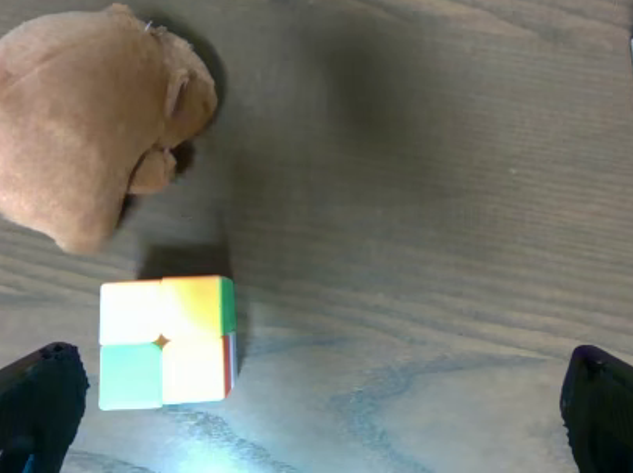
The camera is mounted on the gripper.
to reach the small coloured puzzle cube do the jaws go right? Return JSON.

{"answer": false}

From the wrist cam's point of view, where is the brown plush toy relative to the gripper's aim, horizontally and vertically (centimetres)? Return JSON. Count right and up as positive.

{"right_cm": -9.2, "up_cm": 1.8}

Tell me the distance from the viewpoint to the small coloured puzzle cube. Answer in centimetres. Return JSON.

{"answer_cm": 20.4}

